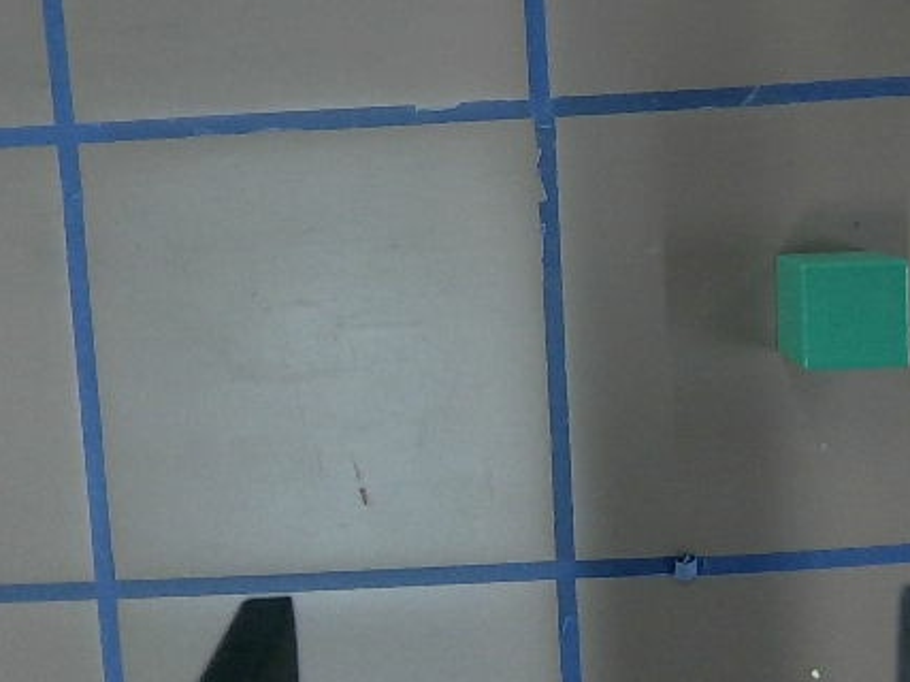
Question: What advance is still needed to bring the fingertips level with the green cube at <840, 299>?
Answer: 11.4 inches

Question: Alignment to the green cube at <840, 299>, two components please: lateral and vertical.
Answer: right 5.2 inches / up 0.3 inches

